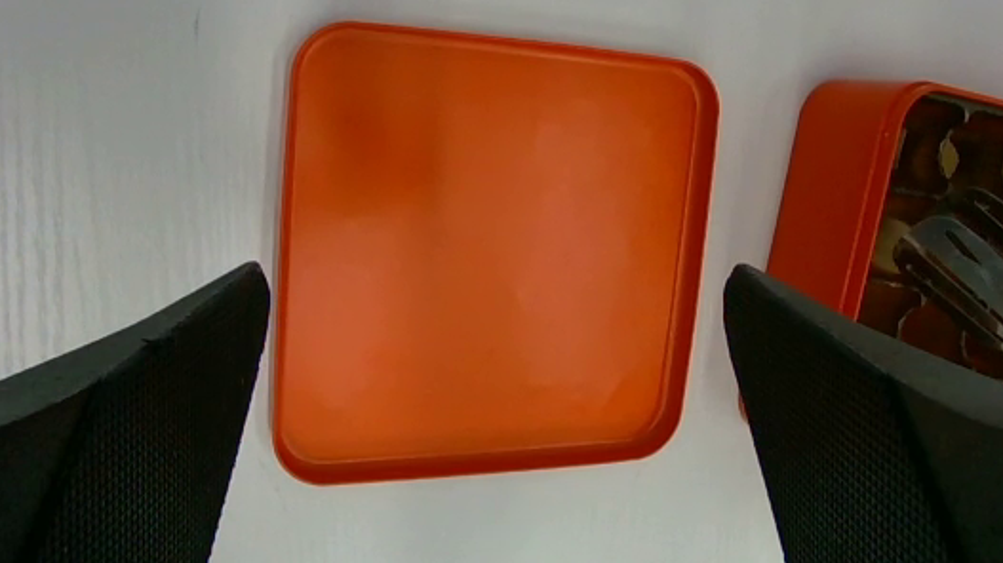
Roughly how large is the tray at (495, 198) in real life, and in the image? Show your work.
Physical size ≈ 18.8 cm
Opposite edges: (479, 472), (507, 41)
Size in the image = sqrt((507 - 479)^2 + (472 - 41)^2) = 432 px
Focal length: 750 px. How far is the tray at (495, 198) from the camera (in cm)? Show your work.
Depth = focal length * physical size / size in the image = 750 * 18.8 / 432 = 32.6 cm
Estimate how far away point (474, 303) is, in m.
0.320
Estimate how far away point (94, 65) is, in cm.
25.8
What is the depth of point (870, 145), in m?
0.318
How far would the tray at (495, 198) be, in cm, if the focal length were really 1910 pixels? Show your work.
Depth = focal length * physical size / size in the image = 1910 * 18.8 / 432 = 83.1 cm
